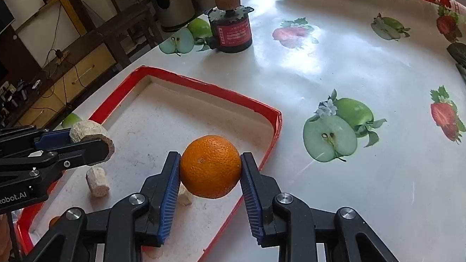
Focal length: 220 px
width of the orange at (209, 164) in scene: 32mm
far object the orange at (209, 164) vs the tray: the tray
camera-to-small beige chunk at (96, 178) distance: 195mm
straight-line distance the tray at (157, 111) to the small beige chunk at (96, 178): 111mm
